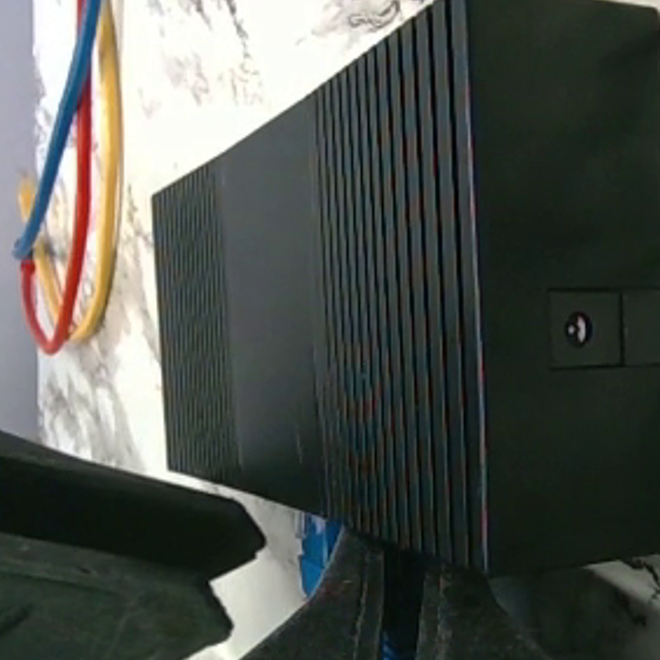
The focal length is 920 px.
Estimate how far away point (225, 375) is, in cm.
18.1
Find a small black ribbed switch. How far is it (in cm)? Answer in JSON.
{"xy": [406, 328], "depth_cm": 11.4}
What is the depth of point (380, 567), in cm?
12.1
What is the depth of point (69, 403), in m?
0.51
